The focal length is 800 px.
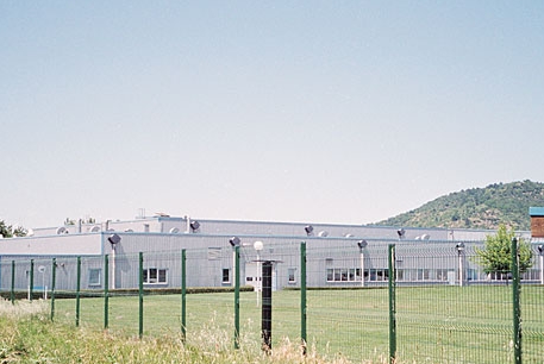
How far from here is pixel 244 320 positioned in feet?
95.0

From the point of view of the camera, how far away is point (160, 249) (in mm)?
59596

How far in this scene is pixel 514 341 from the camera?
11.1m

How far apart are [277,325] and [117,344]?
1437 centimetres

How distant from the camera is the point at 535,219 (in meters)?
19.6

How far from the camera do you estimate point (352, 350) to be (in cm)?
1931

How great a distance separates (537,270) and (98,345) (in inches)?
430

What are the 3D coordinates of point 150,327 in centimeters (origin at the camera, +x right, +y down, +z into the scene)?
(-383, 460, 2489)

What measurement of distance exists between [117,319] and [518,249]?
19021 mm

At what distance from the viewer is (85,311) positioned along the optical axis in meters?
30.9

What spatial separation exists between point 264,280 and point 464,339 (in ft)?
32.5

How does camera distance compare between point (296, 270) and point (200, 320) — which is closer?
point (200, 320)

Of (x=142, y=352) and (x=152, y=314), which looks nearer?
(x=142, y=352)

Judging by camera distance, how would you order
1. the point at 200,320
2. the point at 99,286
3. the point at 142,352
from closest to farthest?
1. the point at 142,352
2. the point at 200,320
3. the point at 99,286

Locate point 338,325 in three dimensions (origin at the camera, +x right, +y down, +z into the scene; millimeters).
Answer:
(2366, 5095, 28157)

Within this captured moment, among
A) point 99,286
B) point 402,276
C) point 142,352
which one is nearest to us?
point 142,352

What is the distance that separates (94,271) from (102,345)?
4631cm

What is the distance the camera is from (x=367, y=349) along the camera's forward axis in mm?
19859

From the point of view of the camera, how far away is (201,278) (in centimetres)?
5814

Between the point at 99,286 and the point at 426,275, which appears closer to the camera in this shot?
the point at 426,275

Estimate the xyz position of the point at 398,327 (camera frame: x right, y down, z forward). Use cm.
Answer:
(412, 476, 2593)

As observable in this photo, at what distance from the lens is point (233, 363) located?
38.7 ft

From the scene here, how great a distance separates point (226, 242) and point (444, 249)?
159 feet
